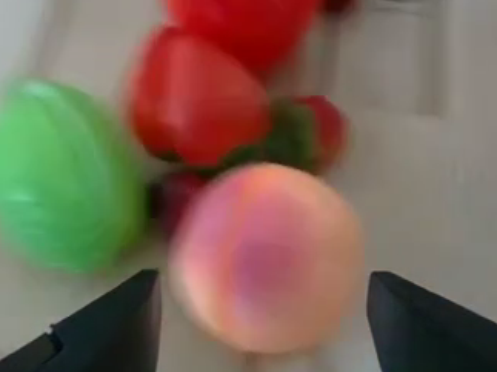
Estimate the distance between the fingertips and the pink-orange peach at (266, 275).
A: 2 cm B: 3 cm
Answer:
A
